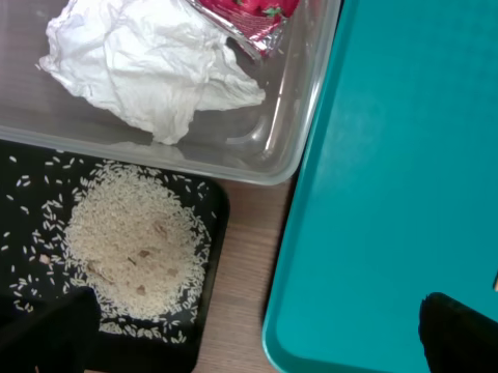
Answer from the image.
shift to point the gripper at the red wrapper seen at x=252, y=20:
left 0.3 in, up 2.9 in
shift to point the gripper at the teal tray seen at x=452, y=70:
right 6.8 in, up 1.3 in
the red wrapper seen at x=252, y=20 distance to camera:
10.1 in
TCP to the teal tray seen at x=452, y=70 along tool axis:
9.8 in
